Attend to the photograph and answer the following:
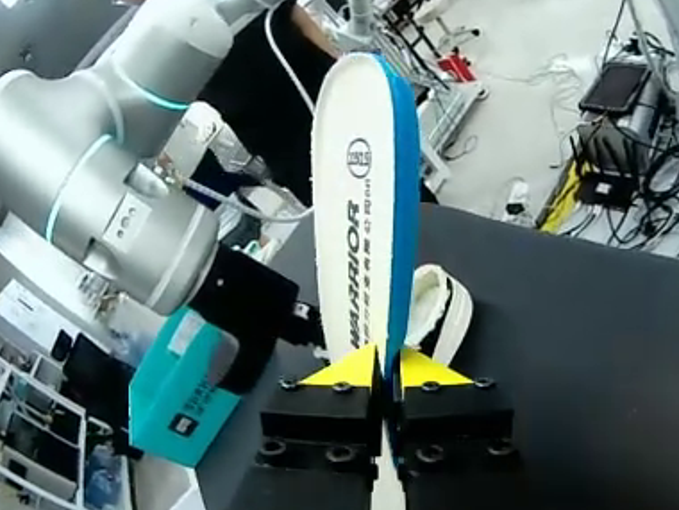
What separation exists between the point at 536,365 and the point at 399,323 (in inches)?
11.49

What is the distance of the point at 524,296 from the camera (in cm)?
38.0

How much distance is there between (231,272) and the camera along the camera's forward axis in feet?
0.937

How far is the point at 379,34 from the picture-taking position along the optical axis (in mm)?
1815

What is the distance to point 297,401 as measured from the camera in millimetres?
87

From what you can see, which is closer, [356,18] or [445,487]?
[445,487]

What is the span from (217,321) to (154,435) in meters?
0.505

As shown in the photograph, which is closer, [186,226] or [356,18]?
[186,226]

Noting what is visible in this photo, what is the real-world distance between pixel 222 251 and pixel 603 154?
47.10 inches

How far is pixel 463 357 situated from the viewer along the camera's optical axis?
1.309 feet

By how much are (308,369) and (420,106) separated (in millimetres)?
1587

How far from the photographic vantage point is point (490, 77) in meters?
2.060

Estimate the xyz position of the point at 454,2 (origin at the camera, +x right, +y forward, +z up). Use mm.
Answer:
(1194, 3312, 2737)

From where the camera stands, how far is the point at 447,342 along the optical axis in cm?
37.9

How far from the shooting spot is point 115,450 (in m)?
2.736

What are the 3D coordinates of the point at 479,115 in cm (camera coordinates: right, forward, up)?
(78.6, 193.0, 78.5)

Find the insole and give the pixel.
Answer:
[363, 201]
